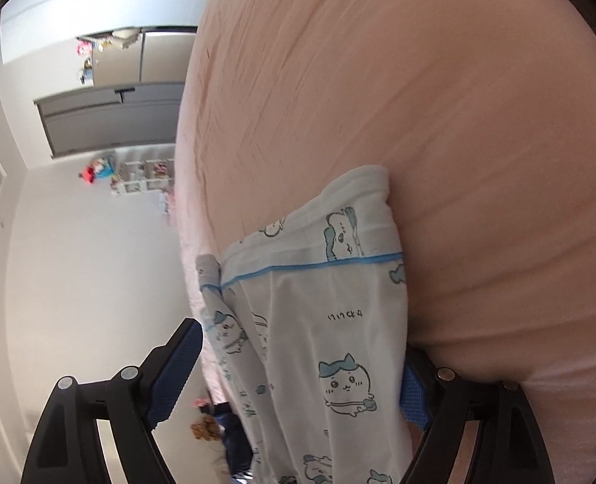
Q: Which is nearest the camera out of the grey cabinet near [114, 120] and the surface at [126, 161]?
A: The grey cabinet near [114, 120].
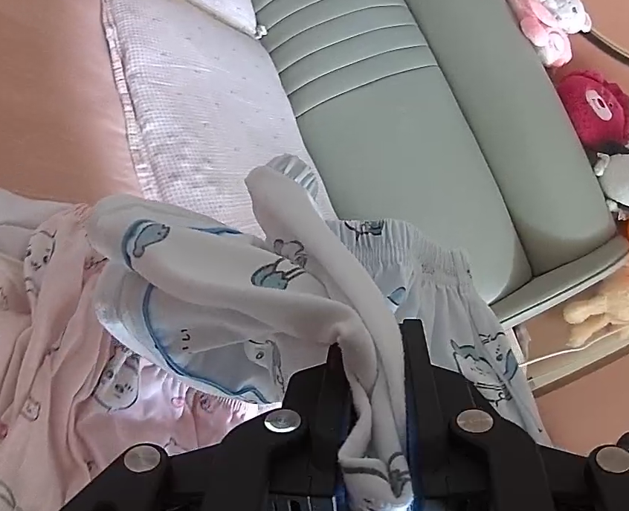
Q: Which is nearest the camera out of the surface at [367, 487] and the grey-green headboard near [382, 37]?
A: The surface at [367, 487].
